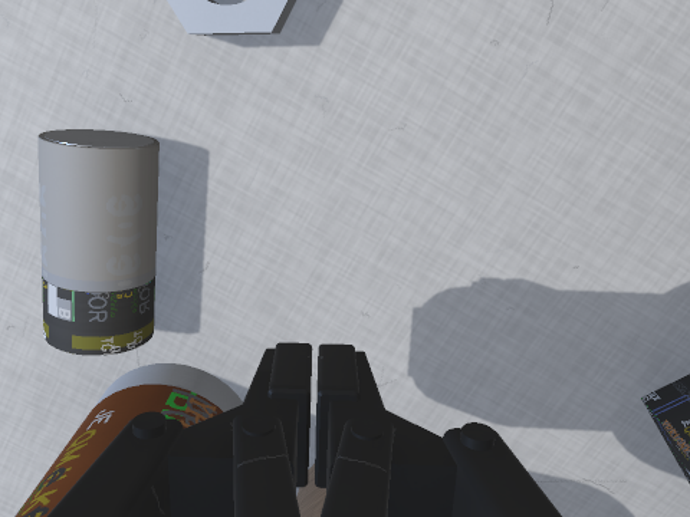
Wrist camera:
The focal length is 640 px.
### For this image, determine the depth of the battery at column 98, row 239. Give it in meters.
Its depth is about 0.173 m.

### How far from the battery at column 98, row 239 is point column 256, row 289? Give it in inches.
Around 2.2 in, point to point.

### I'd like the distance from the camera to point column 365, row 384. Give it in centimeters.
10.6 cm from the camera.

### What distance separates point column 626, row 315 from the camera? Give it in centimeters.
That's 21.3 cm.

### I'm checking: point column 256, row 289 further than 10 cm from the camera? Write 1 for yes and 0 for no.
1

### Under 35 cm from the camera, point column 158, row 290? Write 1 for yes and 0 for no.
1

